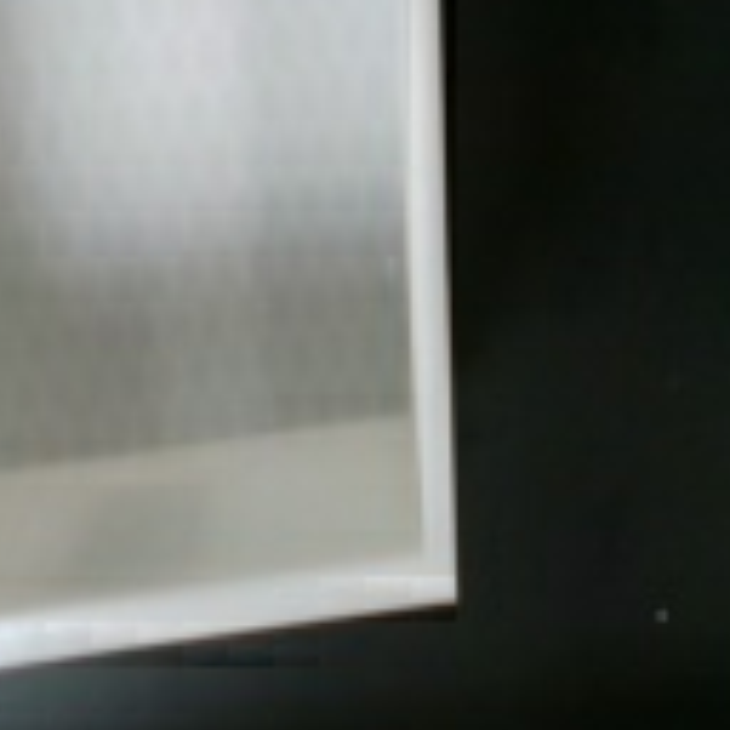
depth from camera for the spot at pixel (162, 447)
Measure in cm. Number only. 17.8
Estimate the distance that separates the open white tray located at (128, 230) and the spot at pixel (670, 670). Measure in cm. Number only. 12.2
